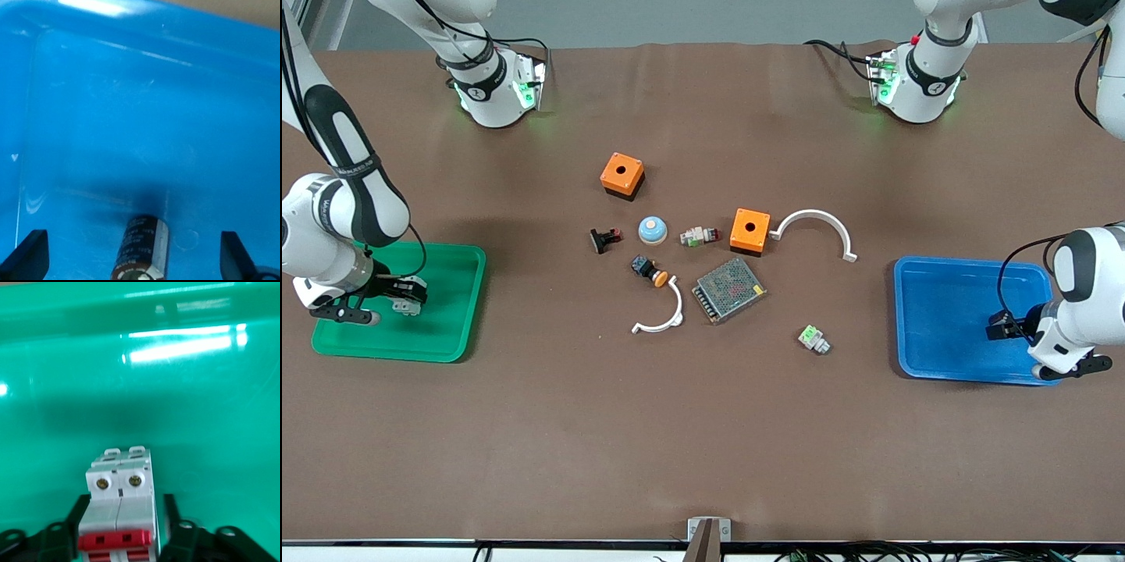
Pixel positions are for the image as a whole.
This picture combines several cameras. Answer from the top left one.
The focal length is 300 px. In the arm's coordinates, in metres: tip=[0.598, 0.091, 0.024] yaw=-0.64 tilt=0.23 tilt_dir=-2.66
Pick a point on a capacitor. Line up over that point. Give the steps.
Capacitor: pixel (143, 259)
Where the gripper would land: (134, 248)
Gap right in the image ≈ 0.006 m
Gap up in the image ≈ 0.001 m
Image right, in the arm's axes = (cos(yaw), sin(yaw)) = (cos(-0.64), sin(-0.64)) = (0.802, -0.597)
Image up, in the arm's axes = (-sin(yaw), cos(yaw)) = (0.597, 0.802)
Move = gap right × image right + gap up × image up = 0.006 × (0.802, -0.597) + 0.001 × (0.597, 0.802) = (0.005, -0.003) m
Target = tip + move = (0.598, 0.091) + (0.005, -0.003) = (0.603, 0.088) m
Distance to move = √(0.005² + (-0.003)²) = 0.006 m
Lined up to begin with (within 0.02 m)? 0.006 < 0.02, so yes
